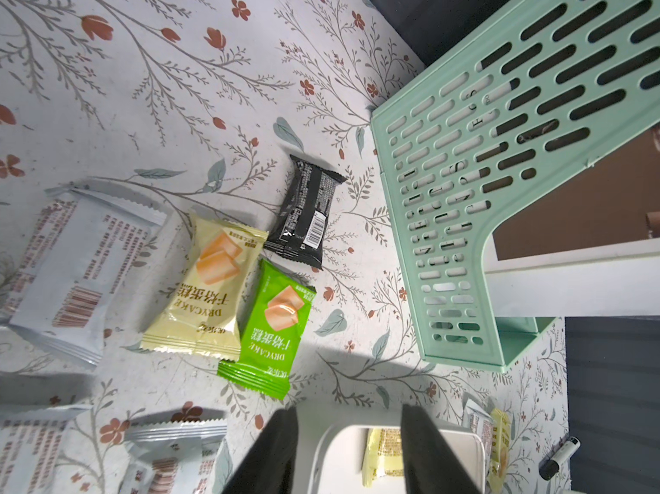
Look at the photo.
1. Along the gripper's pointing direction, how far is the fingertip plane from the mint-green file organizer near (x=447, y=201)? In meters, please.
0.197 m.
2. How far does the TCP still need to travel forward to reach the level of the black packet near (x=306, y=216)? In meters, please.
0.160 m.
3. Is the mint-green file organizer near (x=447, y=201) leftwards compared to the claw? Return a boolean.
False
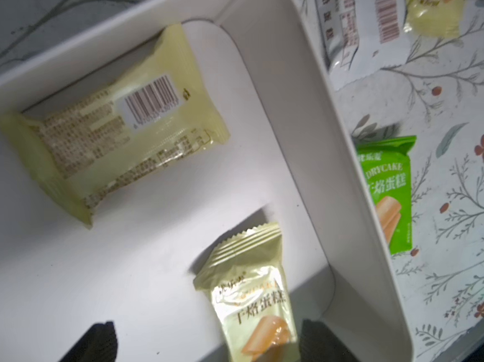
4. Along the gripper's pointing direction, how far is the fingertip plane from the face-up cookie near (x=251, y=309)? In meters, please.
0.041 m.
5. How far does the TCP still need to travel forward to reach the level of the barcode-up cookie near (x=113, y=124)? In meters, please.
0.050 m.
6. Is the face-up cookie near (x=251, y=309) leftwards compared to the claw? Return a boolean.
False
